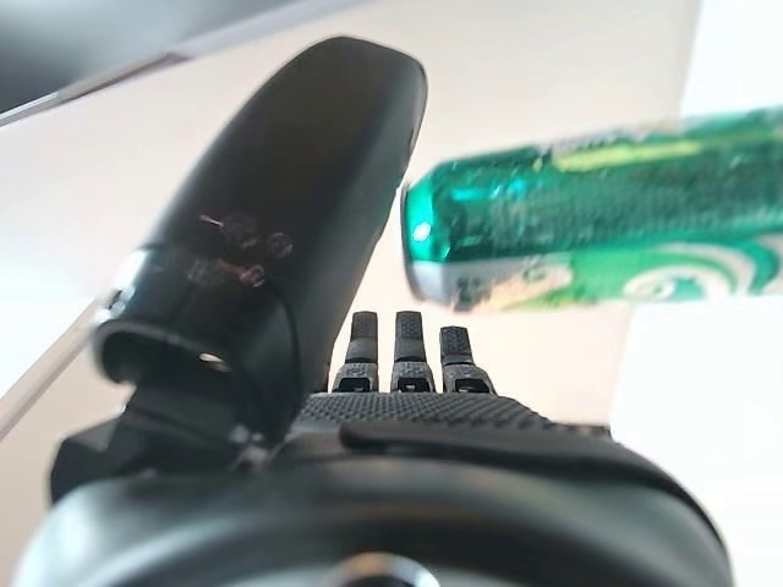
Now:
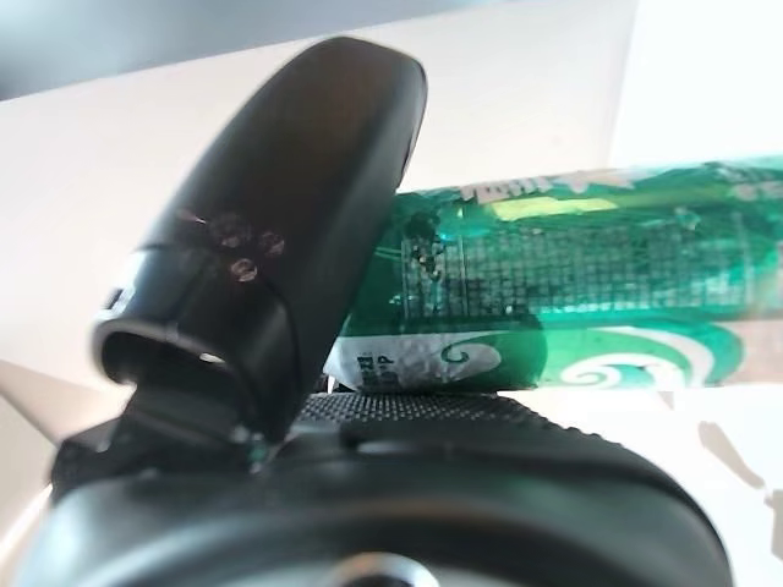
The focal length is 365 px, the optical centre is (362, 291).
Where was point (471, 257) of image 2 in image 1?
[544, 205]
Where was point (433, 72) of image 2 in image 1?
[500, 18]
